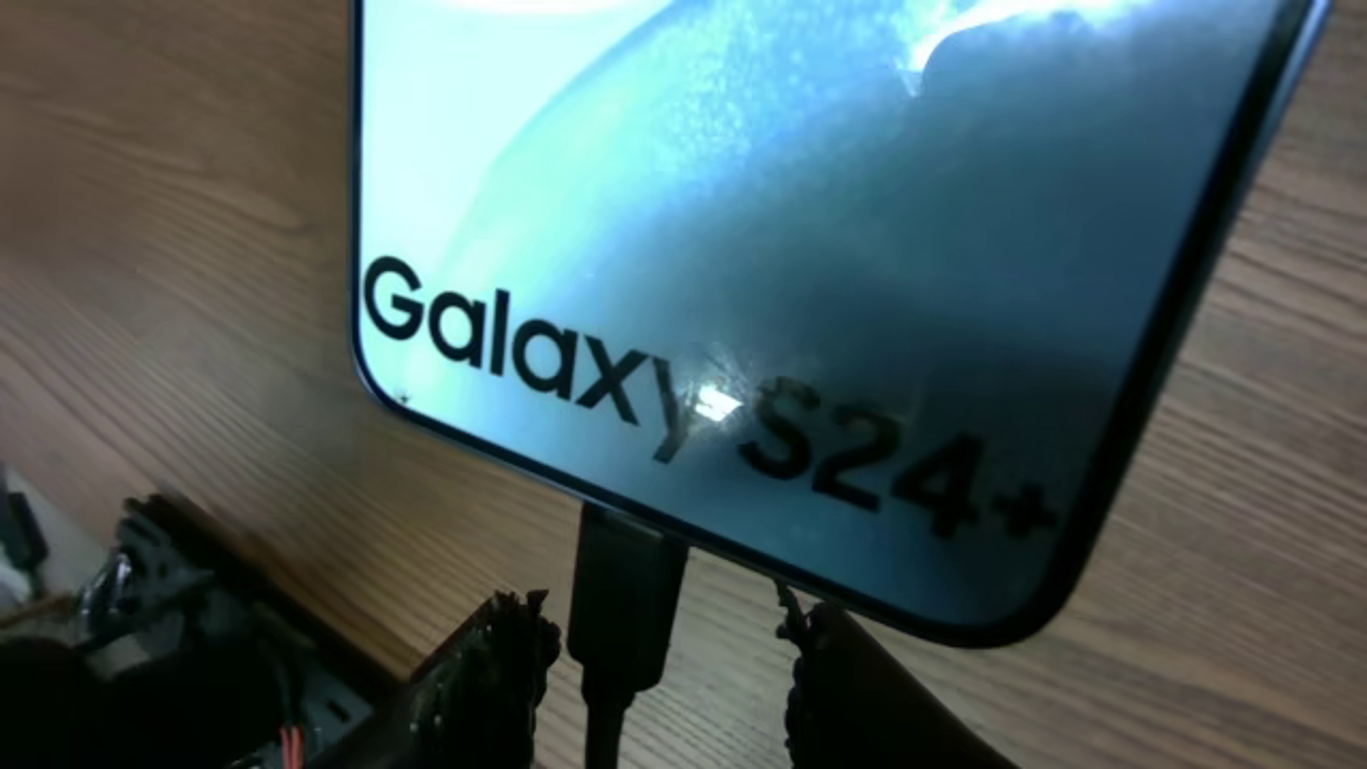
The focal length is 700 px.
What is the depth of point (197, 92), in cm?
41.6
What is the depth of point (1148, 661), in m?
0.244
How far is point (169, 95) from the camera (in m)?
0.425
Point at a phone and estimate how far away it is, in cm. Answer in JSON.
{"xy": [784, 246], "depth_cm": 5.5}
